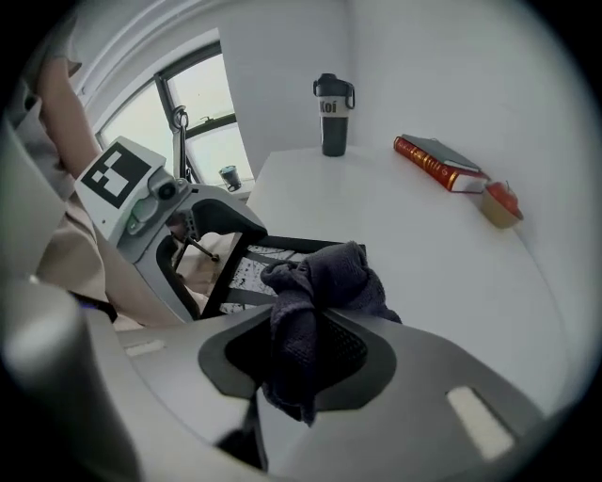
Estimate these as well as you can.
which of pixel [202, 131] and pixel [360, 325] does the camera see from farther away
pixel [202, 131]
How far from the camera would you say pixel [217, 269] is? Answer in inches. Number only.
43.6
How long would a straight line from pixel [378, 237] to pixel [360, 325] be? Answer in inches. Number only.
5.3
